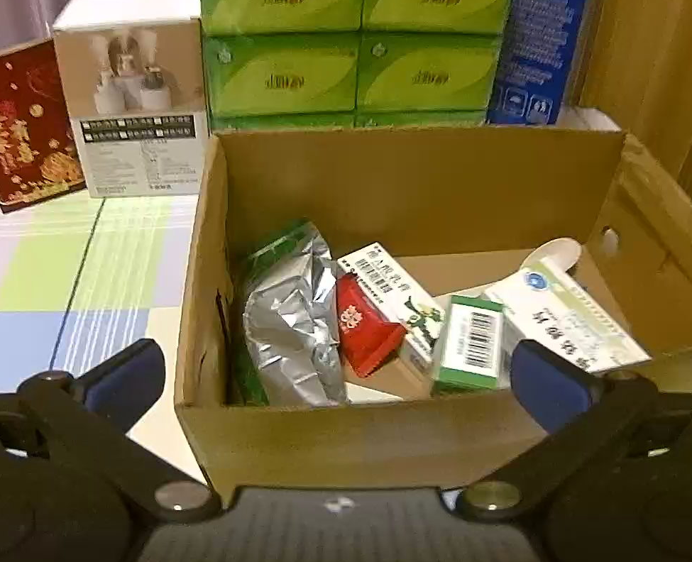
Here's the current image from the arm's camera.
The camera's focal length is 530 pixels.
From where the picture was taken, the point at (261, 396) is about 317 millimeters away.
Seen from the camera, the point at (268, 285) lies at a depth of 361 millimeters.
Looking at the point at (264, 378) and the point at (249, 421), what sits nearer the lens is the point at (249, 421).
